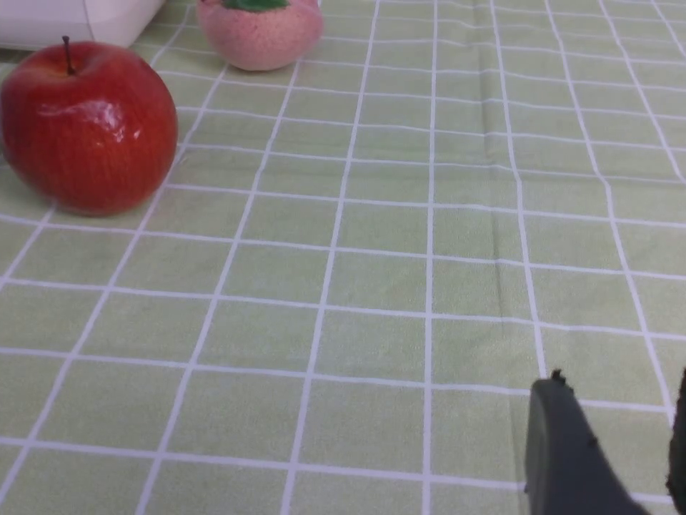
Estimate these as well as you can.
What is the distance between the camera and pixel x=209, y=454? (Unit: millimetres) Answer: Approx. 236 mm.
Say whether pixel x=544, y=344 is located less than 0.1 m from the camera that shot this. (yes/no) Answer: No.
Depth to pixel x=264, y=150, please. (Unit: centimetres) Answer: Approx. 37.9 cm.
